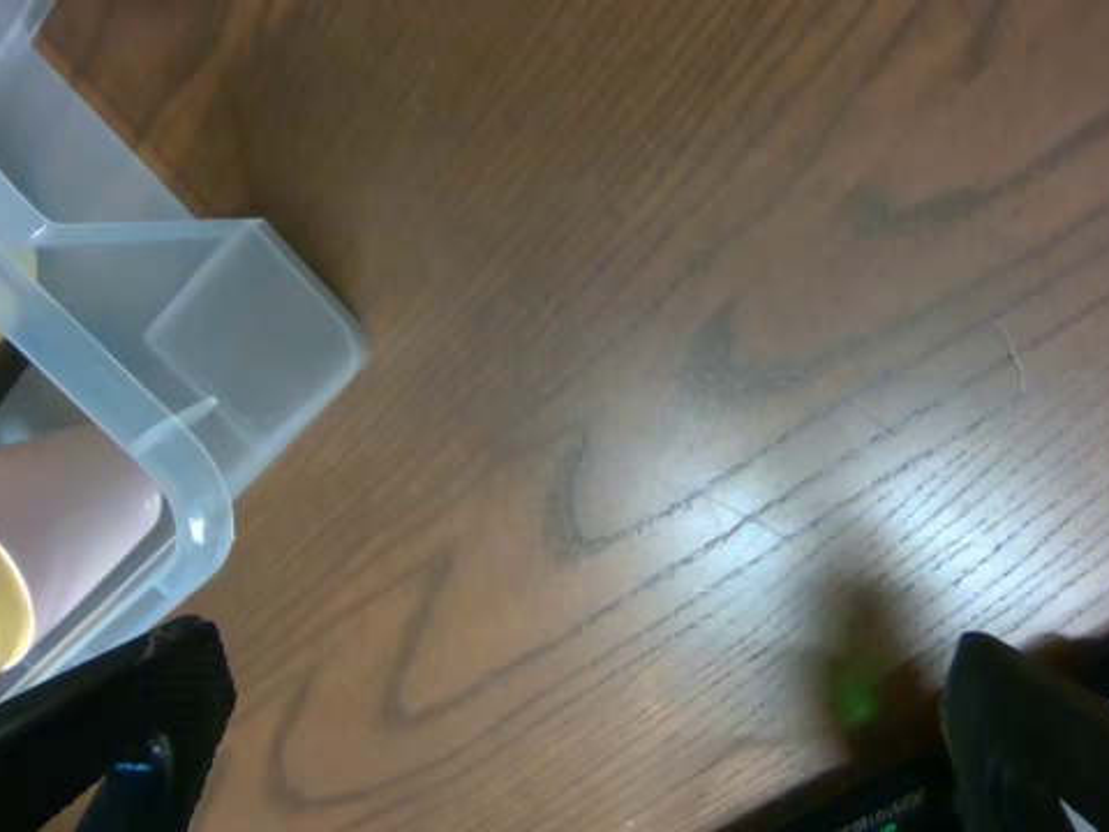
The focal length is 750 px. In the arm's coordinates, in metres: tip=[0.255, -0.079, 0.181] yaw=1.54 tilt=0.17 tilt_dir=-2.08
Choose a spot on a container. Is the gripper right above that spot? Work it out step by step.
Container: pixel (179, 324)
Where the gripper would land: (656, 328)
Error right in the image ~ -0.193 m
Error up in the image ~ -0.005 m
Image right, in the arm's axes = (cos(yaw), sin(yaw)) = (cos(1.54), sin(1.54)) = (0.031, 1.000)
Image up, in the arm's axes = (-sin(yaw), cos(yaw)) = (-1.000, 0.031)
Move = error right * image right + error up * image up = -0.193 * (0.031, 1.000) + (-0.005) * (-1.000, 0.031) = (-0.001, -0.193) m
Goal = tip + move = (0.255, -0.079) + (-0.001, -0.193) = (0.254, -0.272) m
Length of the move = sqrt((-0.001)**2 + (-0.193)**2) = 0.193 m
Lined up (within 0.02 m)? 0.193 >= 0.02, so no
